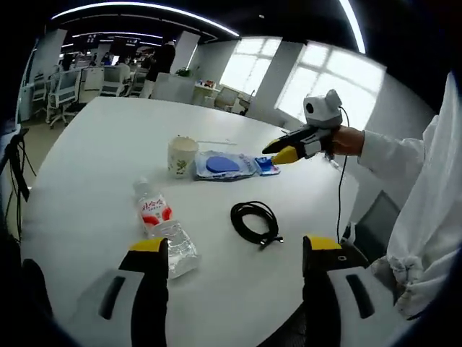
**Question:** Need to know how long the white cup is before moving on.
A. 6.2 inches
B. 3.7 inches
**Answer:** B. 3.7 inches

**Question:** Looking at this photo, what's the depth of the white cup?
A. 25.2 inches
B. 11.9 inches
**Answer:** B. 11.9 inches

